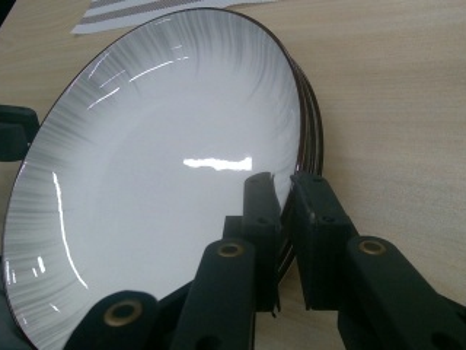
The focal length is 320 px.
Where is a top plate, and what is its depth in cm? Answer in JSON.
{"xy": [172, 120], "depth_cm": 19.9}
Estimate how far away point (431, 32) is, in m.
0.162
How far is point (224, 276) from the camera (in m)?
0.062
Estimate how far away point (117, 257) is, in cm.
18.6
